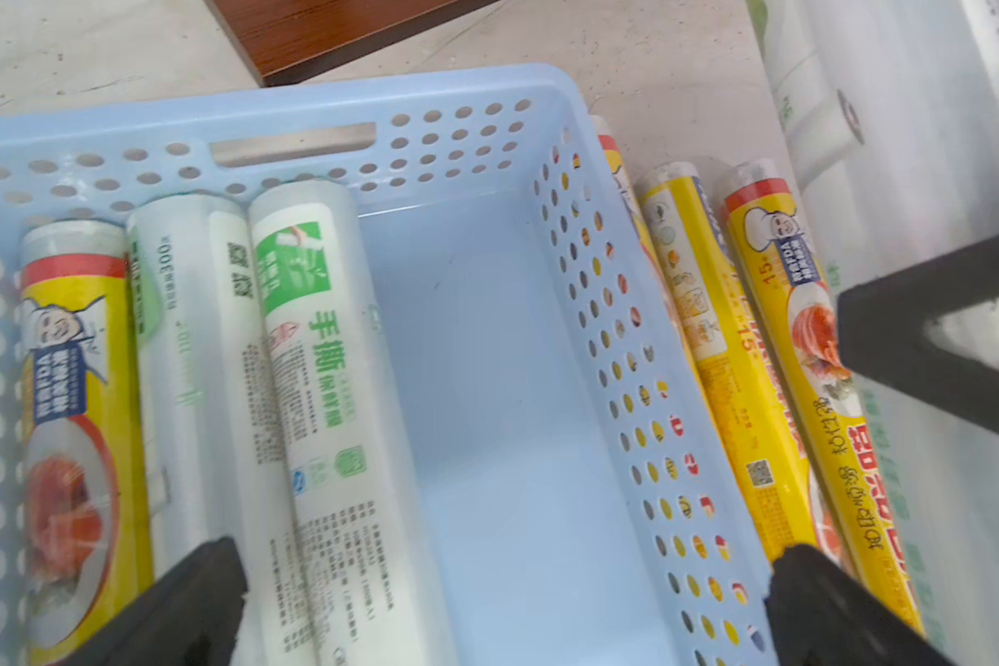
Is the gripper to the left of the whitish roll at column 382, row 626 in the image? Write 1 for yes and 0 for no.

0

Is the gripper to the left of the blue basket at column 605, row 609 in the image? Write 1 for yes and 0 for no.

1

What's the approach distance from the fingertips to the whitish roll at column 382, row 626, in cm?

5.5 centimeters

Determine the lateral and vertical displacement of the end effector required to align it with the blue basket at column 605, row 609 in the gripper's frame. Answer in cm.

right by 4.1 centimeters, then down by 16.1 centimeters

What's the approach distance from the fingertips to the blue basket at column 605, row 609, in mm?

97 millimeters

